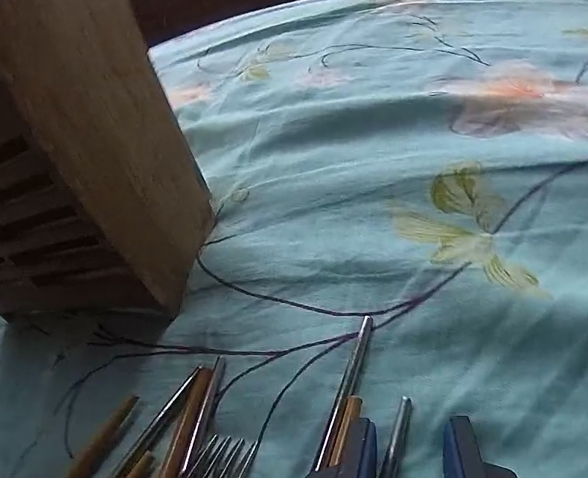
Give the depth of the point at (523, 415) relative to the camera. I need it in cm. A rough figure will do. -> 11 cm.
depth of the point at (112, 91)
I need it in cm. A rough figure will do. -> 15 cm.
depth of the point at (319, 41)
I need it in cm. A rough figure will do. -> 34 cm.
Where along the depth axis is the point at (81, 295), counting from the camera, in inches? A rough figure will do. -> 7 in.
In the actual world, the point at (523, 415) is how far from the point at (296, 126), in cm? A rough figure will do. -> 19 cm.
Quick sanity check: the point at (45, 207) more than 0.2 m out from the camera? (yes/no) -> No.
